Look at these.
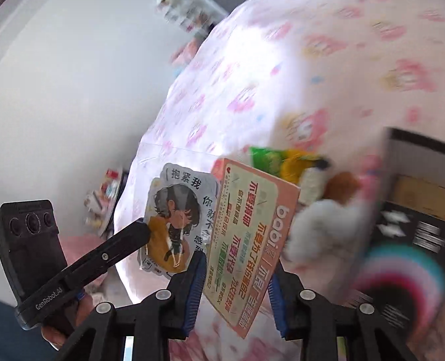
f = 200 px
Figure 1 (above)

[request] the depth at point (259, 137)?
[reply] Roughly 1.3ft
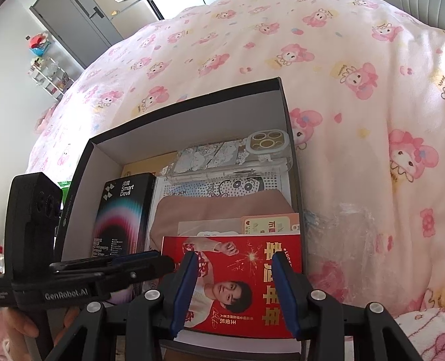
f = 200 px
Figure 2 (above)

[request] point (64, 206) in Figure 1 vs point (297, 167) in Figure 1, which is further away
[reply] Point (64, 206) in Figure 1
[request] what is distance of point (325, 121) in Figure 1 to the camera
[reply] Roughly 0.9ft
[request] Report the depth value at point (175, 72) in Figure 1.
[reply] Roughly 6.6ft
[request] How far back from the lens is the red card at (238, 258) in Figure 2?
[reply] Roughly 0.5ft
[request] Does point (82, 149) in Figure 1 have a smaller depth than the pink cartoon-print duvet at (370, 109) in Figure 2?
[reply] Nope
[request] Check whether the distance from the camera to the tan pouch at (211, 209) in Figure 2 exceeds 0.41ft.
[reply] Yep
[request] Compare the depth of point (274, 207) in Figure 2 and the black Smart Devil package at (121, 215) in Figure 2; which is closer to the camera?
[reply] Point (274, 207) in Figure 2
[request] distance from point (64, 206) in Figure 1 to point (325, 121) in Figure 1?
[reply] Roughly 8.2ft
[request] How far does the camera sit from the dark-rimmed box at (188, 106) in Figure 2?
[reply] Roughly 0.7ft
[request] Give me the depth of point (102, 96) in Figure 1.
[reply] Roughly 5.7ft
